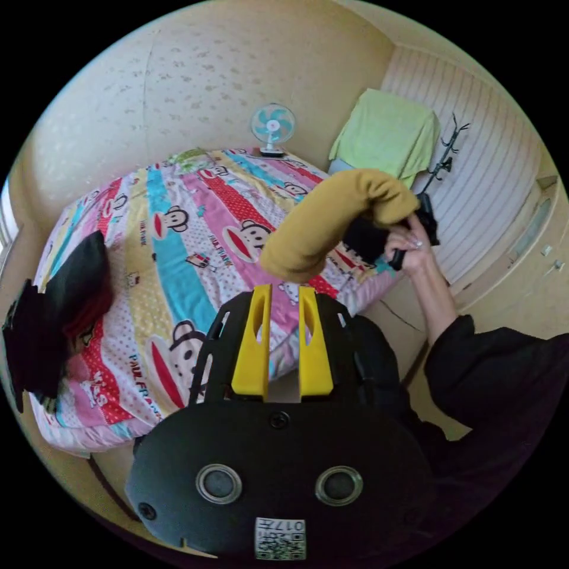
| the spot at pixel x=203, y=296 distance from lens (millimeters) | 409 |
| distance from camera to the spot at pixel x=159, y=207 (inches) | 22.3 |
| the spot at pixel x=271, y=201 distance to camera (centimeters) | 71.5 |
